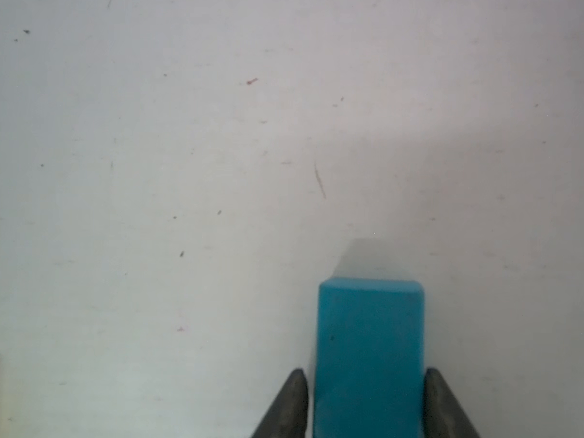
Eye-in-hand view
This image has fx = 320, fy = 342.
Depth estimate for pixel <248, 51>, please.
0.114 m.

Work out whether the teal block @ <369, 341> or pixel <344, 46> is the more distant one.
Pixel <344, 46>.

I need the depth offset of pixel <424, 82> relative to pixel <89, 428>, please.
-0.029 m.

